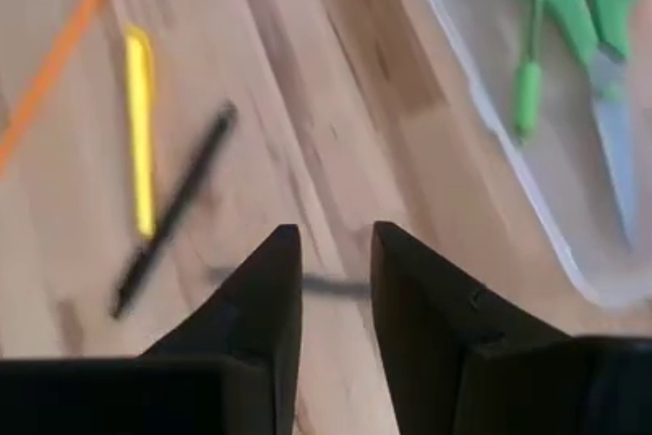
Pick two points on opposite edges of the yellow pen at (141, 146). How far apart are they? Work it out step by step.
True size ≈ 13.6 cm
Endpoints: (138, 28), (145, 237)
Apparent size = √((145 − 138)² + (237 − 28)²) = 209 px
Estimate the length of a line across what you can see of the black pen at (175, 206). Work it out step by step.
True size ≈ 14.3 cm
Endpoints: (112, 314), (234, 107)
Apparent size = √((234 − 112)² + (314 − 107)²) = 240 px
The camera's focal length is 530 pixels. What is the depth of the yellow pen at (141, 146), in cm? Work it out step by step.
Distance from the camera = focal length × true size / apparent size = 530 × 13.6 / 209 = 34.5 cm
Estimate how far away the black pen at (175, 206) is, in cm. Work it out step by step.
Distance from the camera = focal length × true size / apparent size = 530 × 14.3 / 240 = 31.6 cm
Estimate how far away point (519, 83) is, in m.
0.28
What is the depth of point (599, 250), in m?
0.26
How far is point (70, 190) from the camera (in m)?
0.34
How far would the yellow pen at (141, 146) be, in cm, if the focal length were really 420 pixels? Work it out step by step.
Distance from the camera = focal length × true size / apparent size = 420 × 13.6 / 209 = 27.3 cm
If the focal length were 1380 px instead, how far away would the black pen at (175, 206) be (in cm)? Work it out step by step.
Distance from the camera = focal length × true size / apparent size = 1380 × 14.3 / 240 = 82.2 cm
